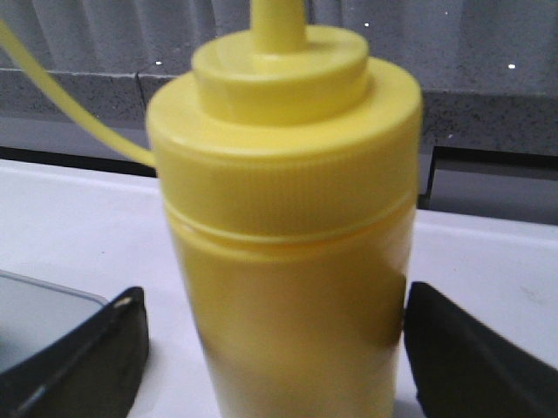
Operator: To get the tool pointing straight at the bottle @ column 285, row 138, which way do I go and by how much? No need to be exact.
Robot: Left by 0cm / up by 5cm.
